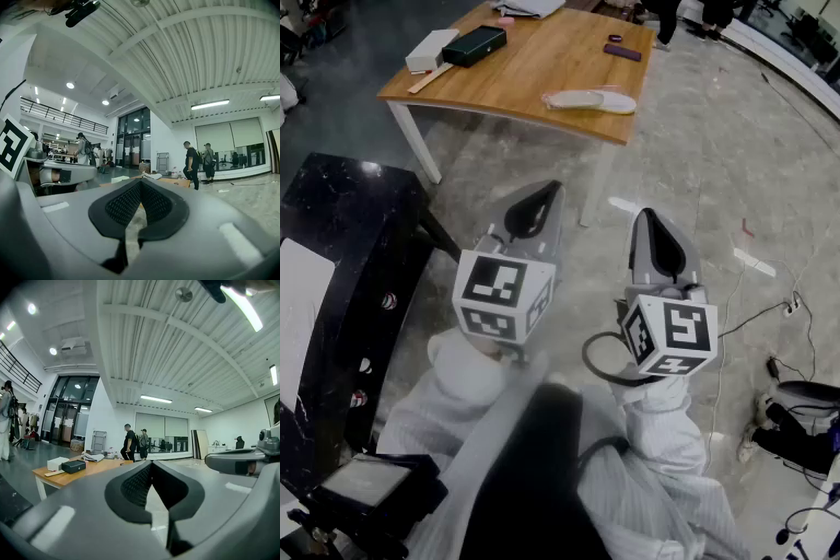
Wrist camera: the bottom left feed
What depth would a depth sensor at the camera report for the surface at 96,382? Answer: I'd say 4.53 metres.
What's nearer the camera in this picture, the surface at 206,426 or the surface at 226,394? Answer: It looks like the surface at 226,394 is nearer.
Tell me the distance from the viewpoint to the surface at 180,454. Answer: Somewhere near 4.13 metres.
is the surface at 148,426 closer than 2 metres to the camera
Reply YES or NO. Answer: NO.
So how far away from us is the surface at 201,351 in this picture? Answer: 1.12 metres from the camera.
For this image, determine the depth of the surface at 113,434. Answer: Depth: 3.79 metres.
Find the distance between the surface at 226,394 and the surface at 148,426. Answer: Roughly 3.79 metres in a straight line.
